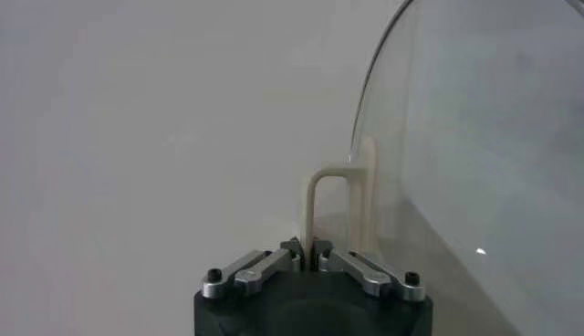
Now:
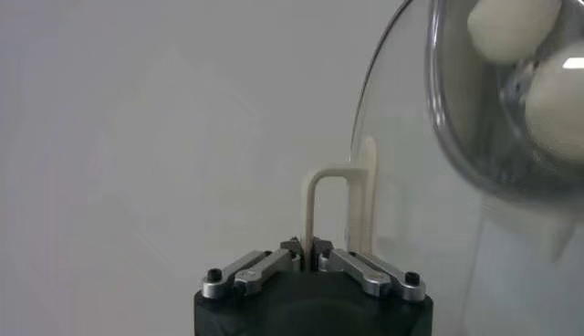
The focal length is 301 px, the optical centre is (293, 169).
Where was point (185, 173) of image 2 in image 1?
[85, 27]
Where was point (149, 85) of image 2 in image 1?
out of view
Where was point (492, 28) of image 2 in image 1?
out of view
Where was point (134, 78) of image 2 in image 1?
out of view
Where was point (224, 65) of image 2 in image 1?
out of view
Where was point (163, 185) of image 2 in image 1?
[64, 45]
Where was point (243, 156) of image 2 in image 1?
[144, 0]
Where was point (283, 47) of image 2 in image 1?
out of view
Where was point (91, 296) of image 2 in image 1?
[13, 185]
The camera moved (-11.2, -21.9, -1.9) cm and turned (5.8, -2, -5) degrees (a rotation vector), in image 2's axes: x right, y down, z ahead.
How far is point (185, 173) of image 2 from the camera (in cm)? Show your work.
Match in image 1: (85, 27)
Lens distortion: small
Without the rotation = (85, 27) rotated by (-5.8, 2, 5) degrees = (120, 50)
Disparity in y = 50 - 173 = -123 px
Pixels from centre = 50 - 169 = -119 px
Depth = (focal length · move down - pixels from centre · move ahead) / disparity = (301 · (-21.9) - (-119) · (-1.9)) / (-123) = (-6591.9 - 226.1) / (-123) = -6818 / (-123) = 55.4 cm
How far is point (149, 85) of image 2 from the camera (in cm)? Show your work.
Match in image 1: out of view, so can't triangulate
Depth ≈ 50.4 cm
